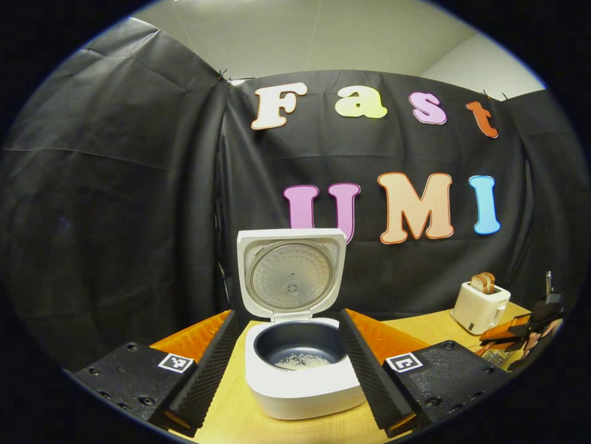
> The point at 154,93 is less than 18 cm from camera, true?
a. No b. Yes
a.
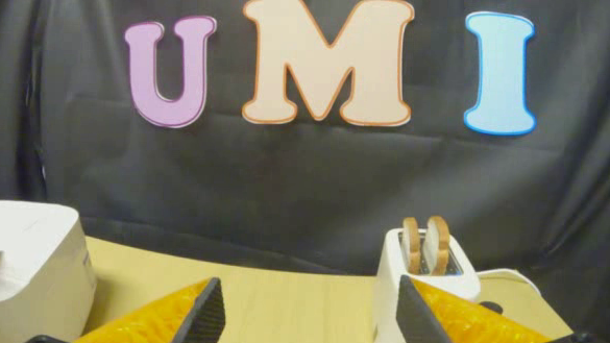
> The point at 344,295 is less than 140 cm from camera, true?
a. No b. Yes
b.
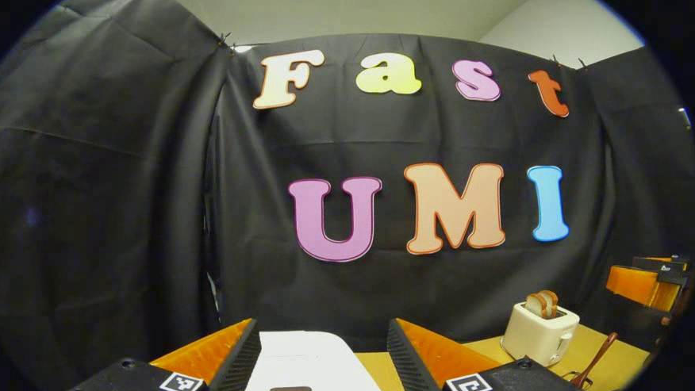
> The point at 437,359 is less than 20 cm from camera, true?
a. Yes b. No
a.
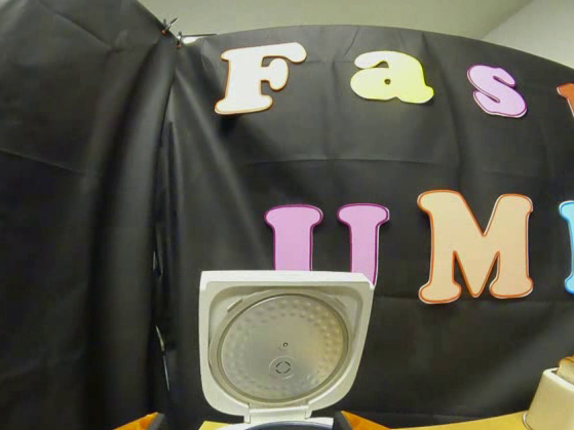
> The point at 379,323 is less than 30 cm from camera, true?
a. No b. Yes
a.
